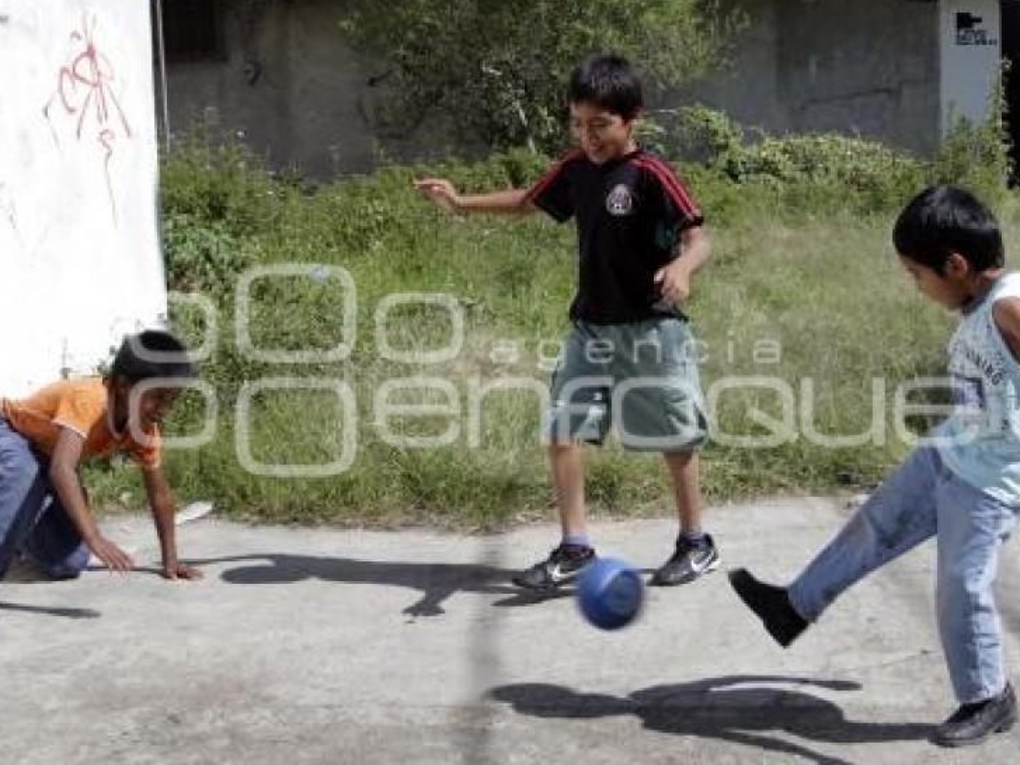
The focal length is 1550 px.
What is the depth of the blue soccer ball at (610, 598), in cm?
418.4
